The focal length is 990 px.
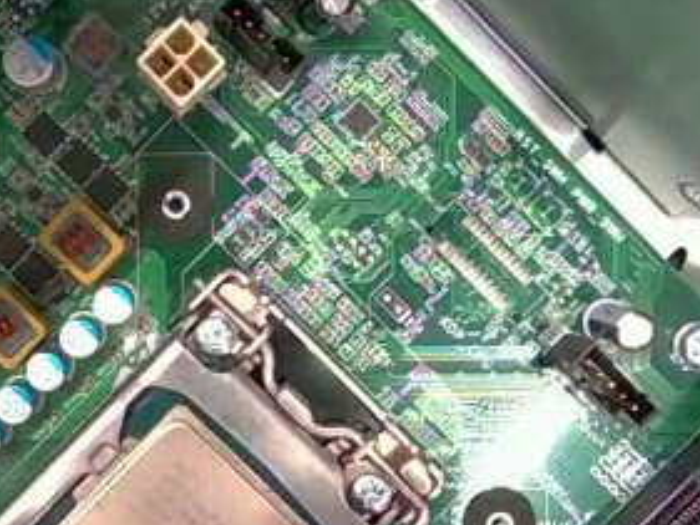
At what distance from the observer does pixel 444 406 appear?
0.168m

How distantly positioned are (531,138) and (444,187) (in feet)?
0.053

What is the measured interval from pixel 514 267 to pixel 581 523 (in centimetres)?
4.5

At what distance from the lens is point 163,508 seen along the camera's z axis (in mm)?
154

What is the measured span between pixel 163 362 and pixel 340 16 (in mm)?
60

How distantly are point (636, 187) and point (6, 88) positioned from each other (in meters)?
0.109

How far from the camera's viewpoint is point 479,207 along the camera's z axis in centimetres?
16.8

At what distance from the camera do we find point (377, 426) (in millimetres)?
164

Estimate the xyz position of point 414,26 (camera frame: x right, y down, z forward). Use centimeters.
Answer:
(1.0, -3.8, 16.6)

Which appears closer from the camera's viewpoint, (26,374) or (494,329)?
(26,374)

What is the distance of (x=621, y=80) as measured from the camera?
0.157 m

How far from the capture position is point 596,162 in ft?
0.589

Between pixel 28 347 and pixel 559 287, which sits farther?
pixel 559 287

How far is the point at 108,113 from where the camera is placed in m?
0.157

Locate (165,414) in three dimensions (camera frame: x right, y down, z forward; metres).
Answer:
(-0.029, 0.024, 0.155)

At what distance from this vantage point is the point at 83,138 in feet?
0.514

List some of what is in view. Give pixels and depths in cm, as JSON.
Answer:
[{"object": "socket", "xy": [335, 419], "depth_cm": 16.2}, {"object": "board", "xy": [422, 195], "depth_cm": 16.6}]
